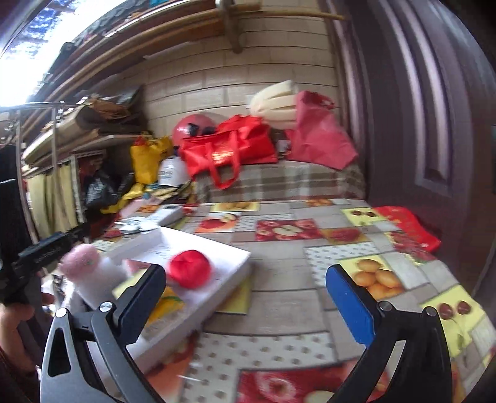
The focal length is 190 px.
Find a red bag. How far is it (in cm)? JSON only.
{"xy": [240, 142], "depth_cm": 72.3}
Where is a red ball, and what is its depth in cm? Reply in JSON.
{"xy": [190, 269], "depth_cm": 26.2}
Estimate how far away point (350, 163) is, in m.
0.657
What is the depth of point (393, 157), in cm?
62.9
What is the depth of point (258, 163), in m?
0.775
